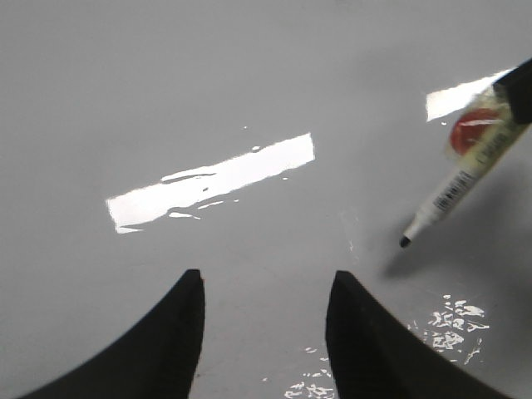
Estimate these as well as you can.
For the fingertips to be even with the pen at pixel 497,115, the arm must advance 11.3 cm.
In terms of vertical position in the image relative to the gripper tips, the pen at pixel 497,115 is further up.
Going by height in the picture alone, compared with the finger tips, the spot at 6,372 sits lower.
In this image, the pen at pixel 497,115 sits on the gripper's right.
